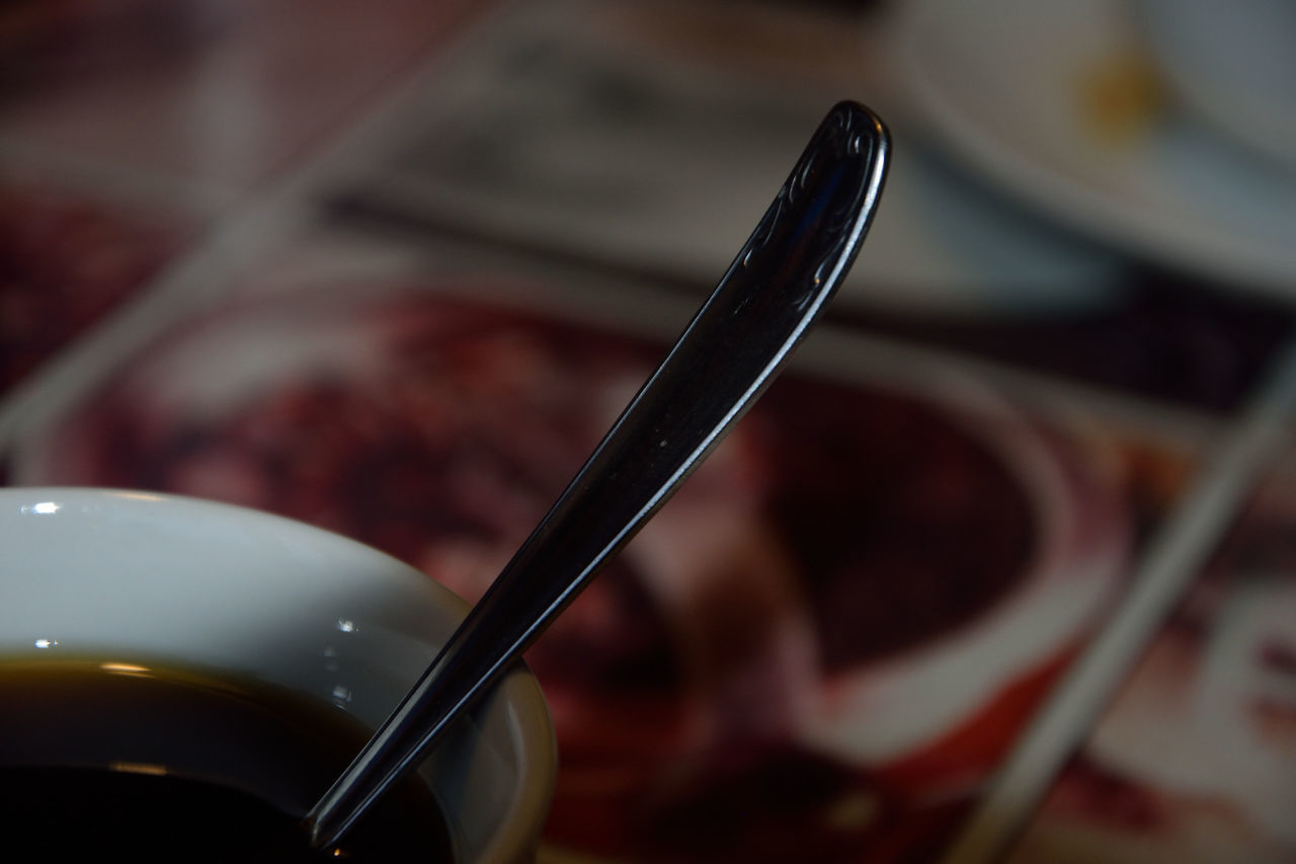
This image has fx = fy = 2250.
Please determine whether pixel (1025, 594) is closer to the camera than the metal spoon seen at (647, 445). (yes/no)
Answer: no
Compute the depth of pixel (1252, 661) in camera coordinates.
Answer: 30.9 centimeters
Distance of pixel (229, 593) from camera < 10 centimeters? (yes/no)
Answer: no
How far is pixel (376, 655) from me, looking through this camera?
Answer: 22.3 centimeters
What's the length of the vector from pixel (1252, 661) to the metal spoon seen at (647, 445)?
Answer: 13.1 centimeters
